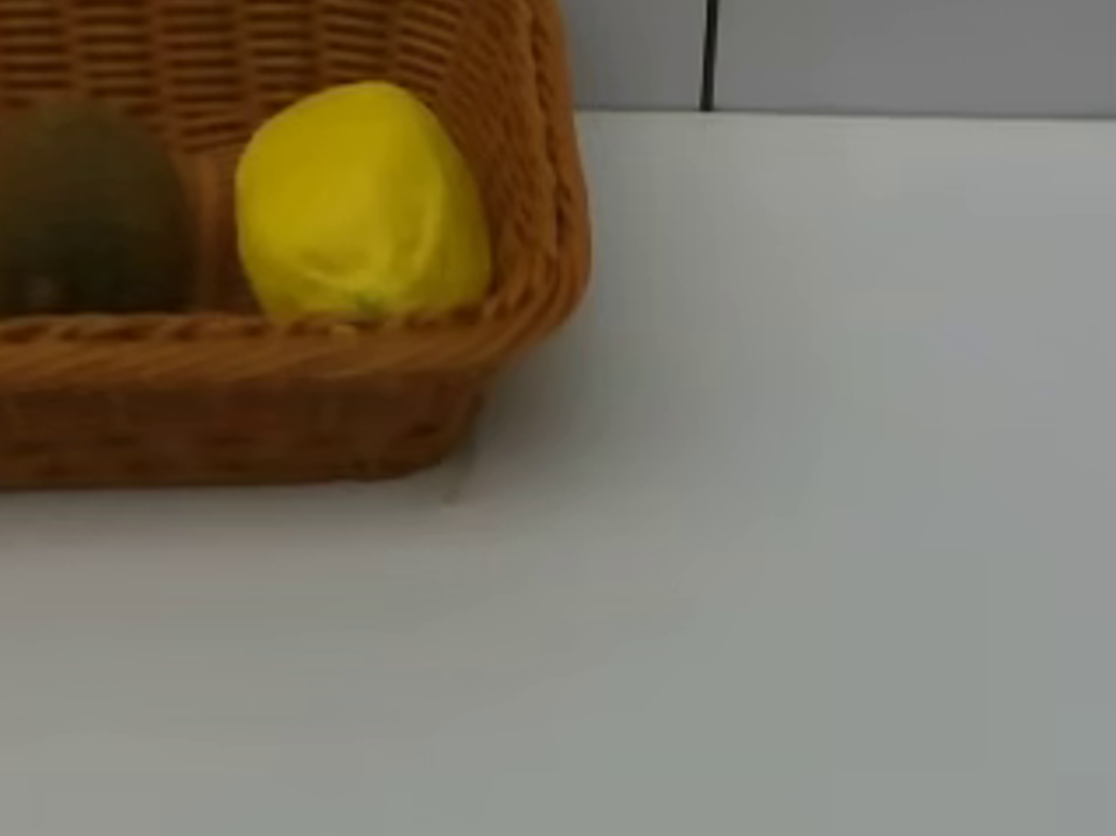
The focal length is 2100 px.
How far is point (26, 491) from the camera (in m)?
0.535
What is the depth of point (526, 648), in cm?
50.8
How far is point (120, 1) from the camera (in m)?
0.601
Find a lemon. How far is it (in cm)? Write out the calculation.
Location: (355, 190)
Endpoints: (235, 217), (478, 187)
Apparent size = √((478 - 235)² + (217 - 187)²) = 245 px
Physical size ≈ 6.1 cm
Distance from the camera = focal length · physical size / apparent size = 2100 · 6.1 / 245 = 52.3 cm
